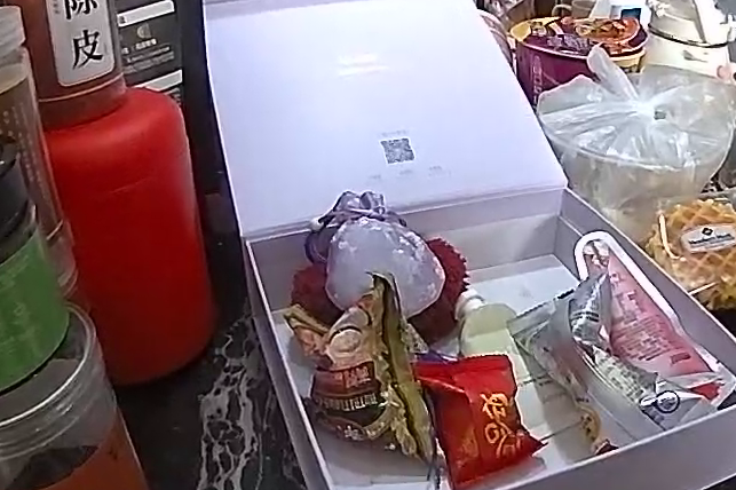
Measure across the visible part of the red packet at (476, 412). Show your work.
Real size ≈ 4.2 cm
Edges: (434, 426), (517, 400)
Apparent size = √((517 - 434)² + (426 - 400)²) = 87 px
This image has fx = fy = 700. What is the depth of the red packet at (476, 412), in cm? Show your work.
Distance = focal length · real size / apparent size = 700 · 4.2 / 87 = 33.8 cm
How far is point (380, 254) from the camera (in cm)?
36.3
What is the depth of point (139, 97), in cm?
34.8
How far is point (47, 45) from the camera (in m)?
0.288
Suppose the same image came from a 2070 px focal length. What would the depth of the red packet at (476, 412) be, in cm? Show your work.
Distance = focal length · real size / apparent size = 2070 · 4.2 / 87 = 99.9 cm
